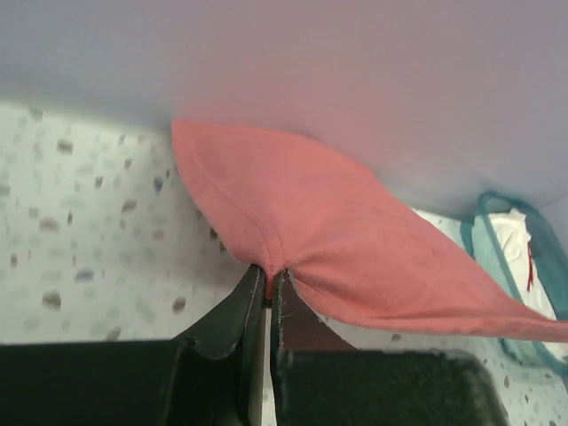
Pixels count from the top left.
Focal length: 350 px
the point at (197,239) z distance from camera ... 18 inches.
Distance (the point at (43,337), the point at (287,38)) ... 17 inches.
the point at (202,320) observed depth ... 3 inches.
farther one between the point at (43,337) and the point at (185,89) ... The point at (185,89).
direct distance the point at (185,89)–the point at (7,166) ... 9 inches.
